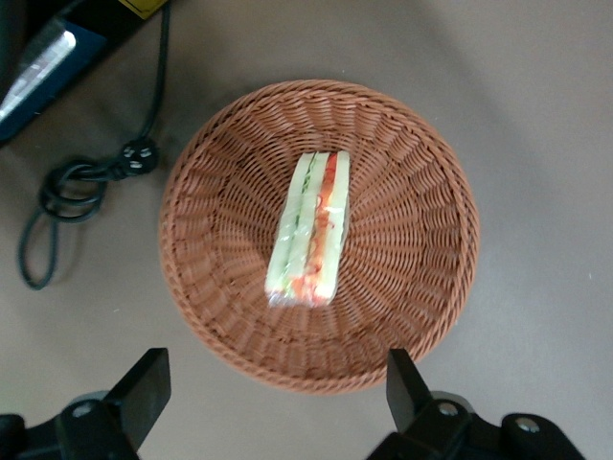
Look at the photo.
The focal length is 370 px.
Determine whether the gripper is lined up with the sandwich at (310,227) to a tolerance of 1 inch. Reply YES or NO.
NO
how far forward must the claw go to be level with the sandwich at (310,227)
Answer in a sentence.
The forward distance from the fingertips along the tool axis to the sandwich at (310,227) is 138 millimeters.
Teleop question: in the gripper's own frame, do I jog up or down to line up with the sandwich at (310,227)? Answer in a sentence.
To aim directly at the sandwich at (310,227), the end effector must shift, in its own frame, up.
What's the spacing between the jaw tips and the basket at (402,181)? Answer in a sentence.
The basket at (402,181) sits 249 millimeters from the gripper's fingertips.
